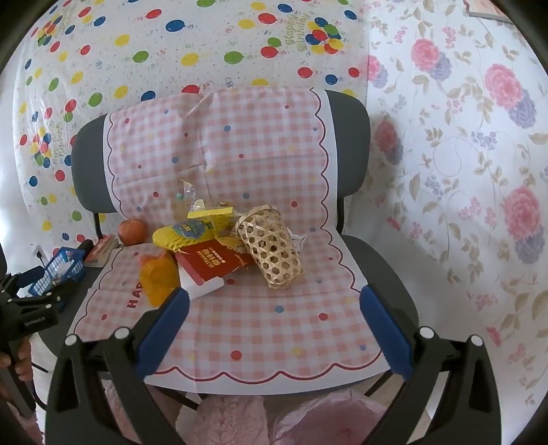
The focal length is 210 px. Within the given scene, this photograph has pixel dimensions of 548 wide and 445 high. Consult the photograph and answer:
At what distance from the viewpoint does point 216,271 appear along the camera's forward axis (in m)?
0.317

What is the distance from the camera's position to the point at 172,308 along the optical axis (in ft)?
0.289

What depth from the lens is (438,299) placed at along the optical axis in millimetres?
451

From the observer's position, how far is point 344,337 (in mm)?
278

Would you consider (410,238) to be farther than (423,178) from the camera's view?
Yes

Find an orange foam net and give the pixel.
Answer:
(158,276)

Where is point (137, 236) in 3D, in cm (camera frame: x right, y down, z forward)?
(-35.1, 1.2, 46.6)

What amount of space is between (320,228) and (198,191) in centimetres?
31.7

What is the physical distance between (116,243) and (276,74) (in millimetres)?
656

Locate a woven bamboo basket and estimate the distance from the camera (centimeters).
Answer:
[271, 253], 33.4 centimeters

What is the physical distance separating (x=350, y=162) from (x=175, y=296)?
0.474 m

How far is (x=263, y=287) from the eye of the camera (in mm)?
367

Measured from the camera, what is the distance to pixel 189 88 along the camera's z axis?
448mm

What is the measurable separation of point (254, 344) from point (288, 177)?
1.163 feet

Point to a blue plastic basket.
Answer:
(58, 269)

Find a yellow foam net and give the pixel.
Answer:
[182,234]

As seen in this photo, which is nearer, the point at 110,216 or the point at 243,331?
the point at 243,331

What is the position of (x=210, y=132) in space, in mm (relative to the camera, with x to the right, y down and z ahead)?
(-137, -217, 414)

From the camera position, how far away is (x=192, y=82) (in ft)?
1.451

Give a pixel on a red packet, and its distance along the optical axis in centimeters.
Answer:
(212, 262), 33.1 centimeters

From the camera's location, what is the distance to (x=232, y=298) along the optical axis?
1.111 feet

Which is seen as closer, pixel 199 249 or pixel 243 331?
pixel 243 331
